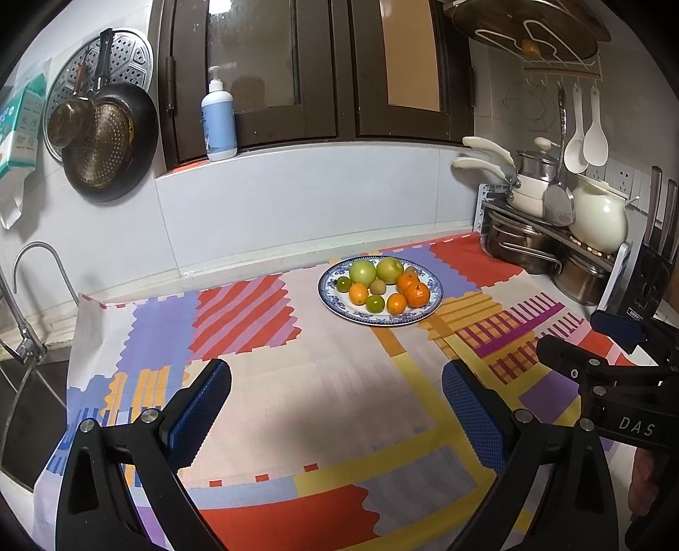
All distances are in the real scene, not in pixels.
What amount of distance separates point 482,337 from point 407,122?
496mm

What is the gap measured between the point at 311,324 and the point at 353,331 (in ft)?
0.215

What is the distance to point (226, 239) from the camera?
0.467 m

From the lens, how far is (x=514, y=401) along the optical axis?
0.796 ft

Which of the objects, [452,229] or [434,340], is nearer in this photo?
[434,340]

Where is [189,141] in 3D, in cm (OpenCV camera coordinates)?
(-29.3, -29.1, 39.8)

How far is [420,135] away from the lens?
535 millimetres

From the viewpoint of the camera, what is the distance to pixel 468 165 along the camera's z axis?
490mm

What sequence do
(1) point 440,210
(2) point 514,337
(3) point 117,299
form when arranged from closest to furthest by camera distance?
(2) point 514,337 → (3) point 117,299 → (1) point 440,210

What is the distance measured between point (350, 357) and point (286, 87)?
0.525 meters

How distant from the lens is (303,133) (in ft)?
1.532

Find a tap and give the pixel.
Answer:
(24, 327)

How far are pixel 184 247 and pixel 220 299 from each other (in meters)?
0.129

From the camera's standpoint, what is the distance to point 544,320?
1.170 feet

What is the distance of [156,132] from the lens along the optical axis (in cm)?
30.7

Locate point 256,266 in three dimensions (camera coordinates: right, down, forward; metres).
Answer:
(-0.158, -0.043, 0.499)

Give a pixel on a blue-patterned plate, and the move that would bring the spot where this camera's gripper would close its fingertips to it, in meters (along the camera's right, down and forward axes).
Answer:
(433, 302), offset (0.159, -0.011, 0.278)

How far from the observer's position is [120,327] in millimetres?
390

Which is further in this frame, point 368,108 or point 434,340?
point 368,108

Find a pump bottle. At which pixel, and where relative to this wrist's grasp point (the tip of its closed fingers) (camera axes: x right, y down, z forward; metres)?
(218, 123), offset (-0.206, -0.323, 0.225)
